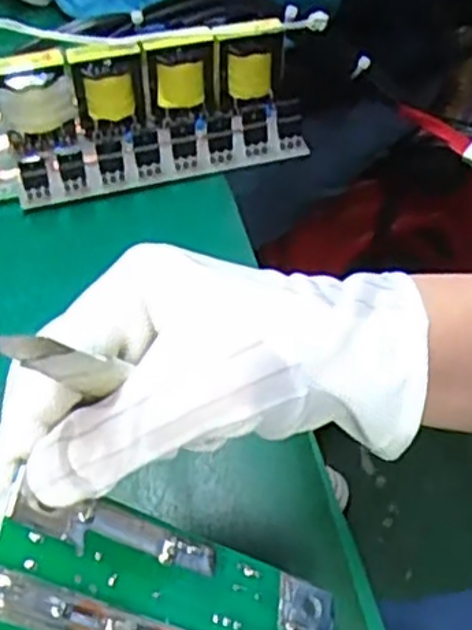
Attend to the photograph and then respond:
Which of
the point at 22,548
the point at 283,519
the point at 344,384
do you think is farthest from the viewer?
the point at 283,519

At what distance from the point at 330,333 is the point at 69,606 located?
114 millimetres

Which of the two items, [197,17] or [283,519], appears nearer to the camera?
[283,519]

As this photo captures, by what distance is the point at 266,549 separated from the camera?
0.34 m

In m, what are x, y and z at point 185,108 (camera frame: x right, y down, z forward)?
(-0.032, -0.129, 0.523)

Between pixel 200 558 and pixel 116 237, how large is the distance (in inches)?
9.88

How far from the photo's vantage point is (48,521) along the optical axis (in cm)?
22.8

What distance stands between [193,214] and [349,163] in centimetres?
42.9

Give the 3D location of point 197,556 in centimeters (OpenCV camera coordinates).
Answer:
(-1.2, 7.8, 25.4)

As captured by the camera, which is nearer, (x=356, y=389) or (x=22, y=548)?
(x=22, y=548)

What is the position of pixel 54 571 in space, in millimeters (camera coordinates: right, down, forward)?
(-52, 73, 222)

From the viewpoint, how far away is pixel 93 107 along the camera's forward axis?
1.678ft

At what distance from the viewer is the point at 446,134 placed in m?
0.56

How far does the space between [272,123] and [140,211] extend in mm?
102

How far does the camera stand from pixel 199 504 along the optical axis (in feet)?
1.14

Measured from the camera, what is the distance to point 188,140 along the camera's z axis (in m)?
0.49

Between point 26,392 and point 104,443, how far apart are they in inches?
1.11

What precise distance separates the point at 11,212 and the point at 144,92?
0.369ft

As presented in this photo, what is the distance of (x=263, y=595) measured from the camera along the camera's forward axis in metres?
0.27

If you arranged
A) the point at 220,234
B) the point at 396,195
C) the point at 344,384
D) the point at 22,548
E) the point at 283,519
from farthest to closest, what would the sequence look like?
1. the point at 396,195
2. the point at 220,234
3. the point at 283,519
4. the point at 344,384
5. the point at 22,548

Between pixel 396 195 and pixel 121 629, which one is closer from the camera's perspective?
pixel 121 629

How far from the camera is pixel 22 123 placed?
19.89 inches

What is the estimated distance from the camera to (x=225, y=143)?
1.668 feet
